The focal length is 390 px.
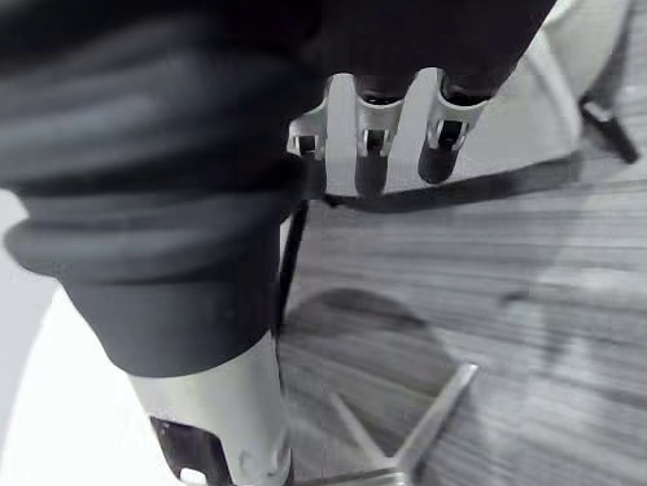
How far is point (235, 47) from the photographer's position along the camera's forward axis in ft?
0.15

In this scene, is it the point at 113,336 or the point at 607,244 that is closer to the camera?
the point at 113,336

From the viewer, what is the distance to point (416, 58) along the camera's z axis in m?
0.08

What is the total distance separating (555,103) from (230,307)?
0.48 metres

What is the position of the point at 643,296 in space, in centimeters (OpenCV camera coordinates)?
(42.2, 7.1, 52.5)

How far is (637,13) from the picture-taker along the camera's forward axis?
2.068 ft

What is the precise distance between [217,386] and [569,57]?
0.49 metres

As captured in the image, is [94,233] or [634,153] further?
[634,153]

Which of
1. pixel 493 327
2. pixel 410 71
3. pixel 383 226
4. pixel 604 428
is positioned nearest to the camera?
pixel 410 71

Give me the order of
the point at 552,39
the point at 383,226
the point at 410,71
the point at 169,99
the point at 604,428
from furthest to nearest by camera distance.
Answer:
the point at 383,226, the point at 604,428, the point at 552,39, the point at 410,71, the point at 169,99

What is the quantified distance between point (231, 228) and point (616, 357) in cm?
63.7

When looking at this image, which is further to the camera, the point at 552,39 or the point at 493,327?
the point at 493,327

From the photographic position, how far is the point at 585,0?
0.40 meters

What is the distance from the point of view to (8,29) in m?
0.04

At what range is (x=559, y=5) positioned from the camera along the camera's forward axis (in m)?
0.38

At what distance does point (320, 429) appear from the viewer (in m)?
0.80

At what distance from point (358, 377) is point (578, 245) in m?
0.45

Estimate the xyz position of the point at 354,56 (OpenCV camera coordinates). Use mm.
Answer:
(5, -32, 70)

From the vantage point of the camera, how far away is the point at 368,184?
19.4cm

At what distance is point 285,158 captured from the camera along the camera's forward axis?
0.06 m

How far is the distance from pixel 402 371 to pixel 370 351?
3.27 inches

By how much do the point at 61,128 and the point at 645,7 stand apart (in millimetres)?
847

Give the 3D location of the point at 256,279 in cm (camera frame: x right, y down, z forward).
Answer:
(-1.1, 0.6, 6.3)
